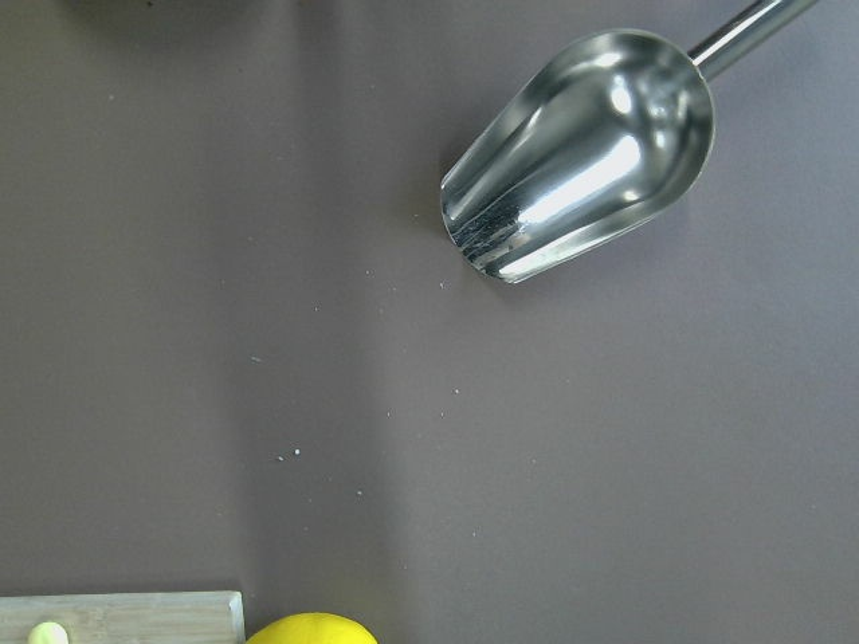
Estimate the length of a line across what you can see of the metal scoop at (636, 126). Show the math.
Real span ≈ 9.8 cm
Endpoints: (563, 53), (693, 183)
Apparent span = √((693 - 563)² + (183 - 53)²) = 184 px
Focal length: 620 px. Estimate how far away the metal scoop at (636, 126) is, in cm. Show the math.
Distance = focal length × real span / apparent span = 620 × 9.8 / 184 = 33.0 cm
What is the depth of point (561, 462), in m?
0.37
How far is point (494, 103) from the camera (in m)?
0.36
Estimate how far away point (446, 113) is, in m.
0.36
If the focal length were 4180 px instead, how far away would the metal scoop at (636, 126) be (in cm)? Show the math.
Distance = focal length × real span / apparent span = 4180 × 9.8 / 184 = 222.6 cm
